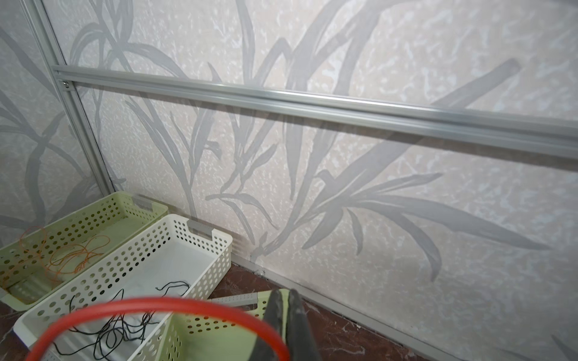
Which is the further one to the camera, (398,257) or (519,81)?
(398,257)

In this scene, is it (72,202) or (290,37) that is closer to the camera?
(290,37)

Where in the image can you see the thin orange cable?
(78, 253)

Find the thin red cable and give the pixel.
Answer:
[156, 302]

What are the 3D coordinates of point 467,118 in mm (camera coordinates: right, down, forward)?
(201, -64, 220)

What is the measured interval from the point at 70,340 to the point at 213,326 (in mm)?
256

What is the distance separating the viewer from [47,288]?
44.6cm

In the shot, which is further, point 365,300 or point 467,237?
point 365,300

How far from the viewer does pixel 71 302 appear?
374 mm

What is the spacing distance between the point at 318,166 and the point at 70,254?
2.155 feet

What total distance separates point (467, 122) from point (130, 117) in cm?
69.0

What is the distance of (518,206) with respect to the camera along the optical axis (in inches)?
10.38

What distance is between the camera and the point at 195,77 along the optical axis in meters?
0.40

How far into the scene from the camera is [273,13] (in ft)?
0.98

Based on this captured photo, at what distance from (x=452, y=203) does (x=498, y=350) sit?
0.905 feet

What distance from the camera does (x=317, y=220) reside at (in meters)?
0.41

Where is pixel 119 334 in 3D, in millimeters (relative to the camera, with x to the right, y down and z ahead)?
(-297, 263, 373)

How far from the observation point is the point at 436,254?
0.34m

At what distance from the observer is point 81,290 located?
387 mm
